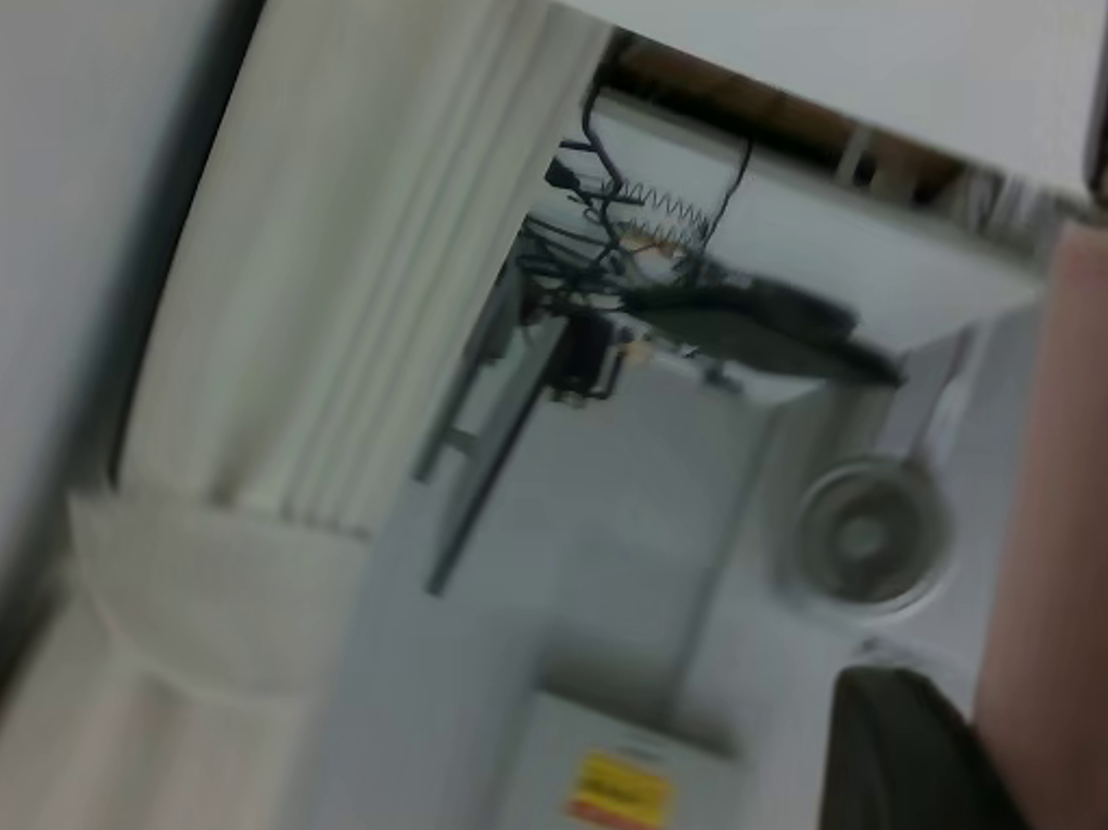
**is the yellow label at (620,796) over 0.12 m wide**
yes

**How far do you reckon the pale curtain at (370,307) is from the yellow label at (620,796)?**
2.09 m

